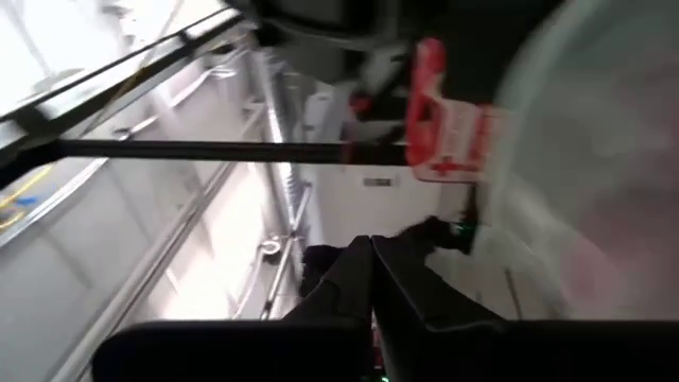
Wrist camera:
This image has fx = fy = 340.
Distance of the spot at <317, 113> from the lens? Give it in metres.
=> 5.10 m
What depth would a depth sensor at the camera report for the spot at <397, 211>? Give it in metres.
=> 4.34 m
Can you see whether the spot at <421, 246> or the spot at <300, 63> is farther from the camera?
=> The spot at <421, 246>
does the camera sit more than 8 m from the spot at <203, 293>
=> No
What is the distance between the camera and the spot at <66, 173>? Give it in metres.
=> 1.97 m
